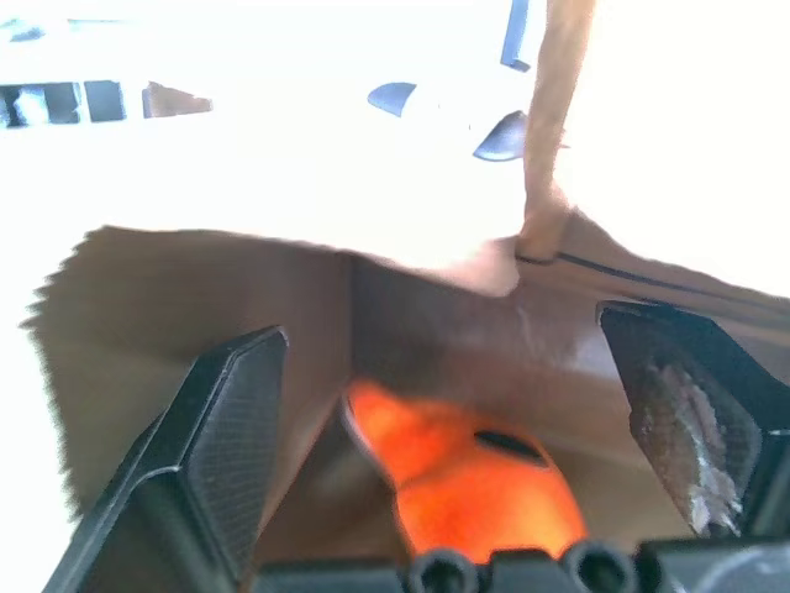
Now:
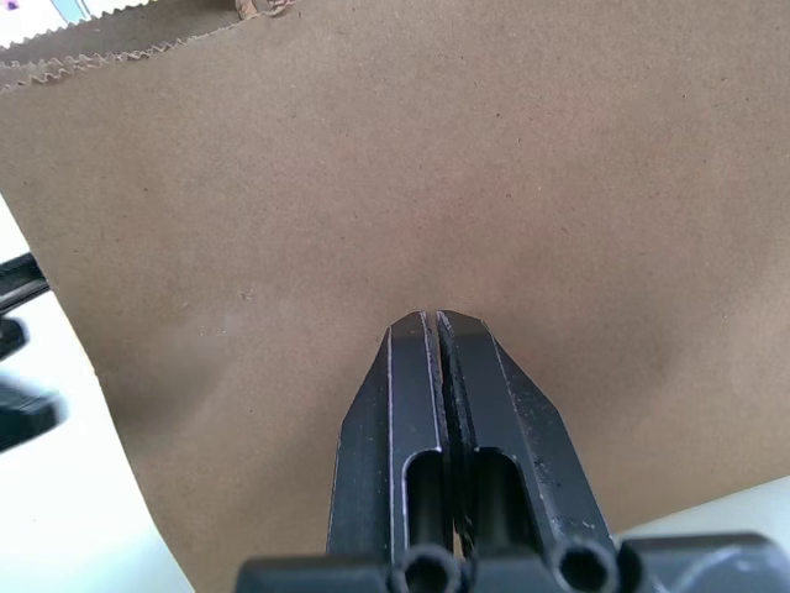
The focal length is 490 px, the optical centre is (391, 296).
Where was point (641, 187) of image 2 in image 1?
out of view
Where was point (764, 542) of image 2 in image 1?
on the gripper
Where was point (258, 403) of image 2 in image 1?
out of view
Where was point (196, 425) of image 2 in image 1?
out of view
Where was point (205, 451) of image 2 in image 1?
out of view
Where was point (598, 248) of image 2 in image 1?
out of view
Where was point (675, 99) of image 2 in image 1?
out of view
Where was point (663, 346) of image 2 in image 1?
out of view
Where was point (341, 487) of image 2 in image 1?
on the gripper
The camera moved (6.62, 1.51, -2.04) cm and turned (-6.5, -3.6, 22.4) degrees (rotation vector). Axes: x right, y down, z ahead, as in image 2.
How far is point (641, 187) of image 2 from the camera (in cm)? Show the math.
Match in image 1: out of view, so can't triangulate
Depth ≈ 9.8 cm
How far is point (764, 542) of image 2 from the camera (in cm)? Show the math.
Match in image 1: it moves with the camera, so can't triangulate
Depth ≈ 5.1 cm
